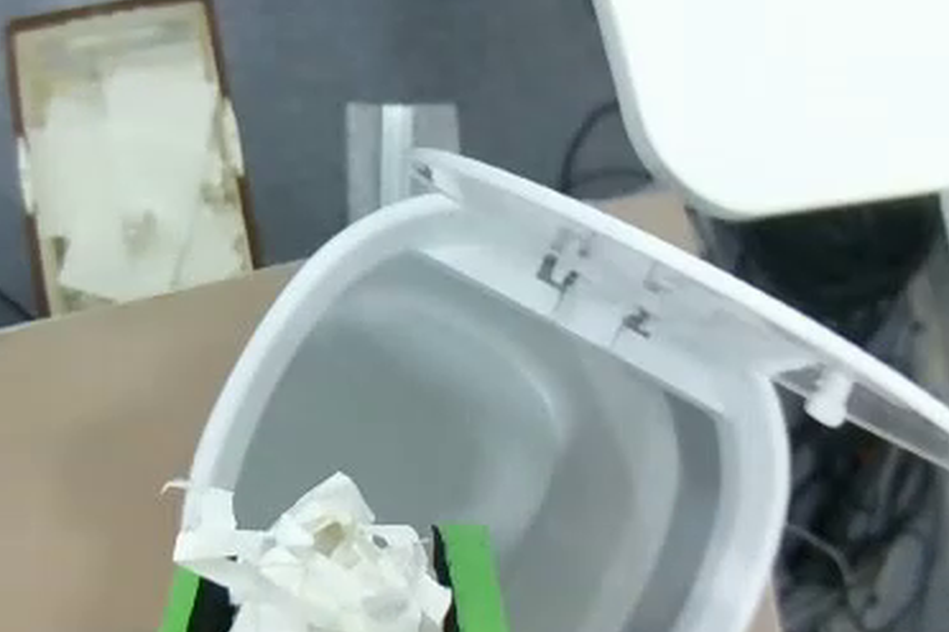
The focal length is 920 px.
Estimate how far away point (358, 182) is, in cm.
124.6
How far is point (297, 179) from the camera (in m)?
1.245
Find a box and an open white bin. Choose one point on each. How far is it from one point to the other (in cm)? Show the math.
Box: at (131, 149), depth ≈ 104.3 cm
Open white bin: at (562, 429), depth ≈ 26.6 cm
Difference in the image plane ≈ 40.1 cm
Depth difference = 104.3 - 26.6 = 77.7 cm
Total distance = sqrt(difference in the image plane^2 + depth difference^2) = sqrt(40.1^2 + 77.7^2) = 87.4 cm
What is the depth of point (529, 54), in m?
1.326
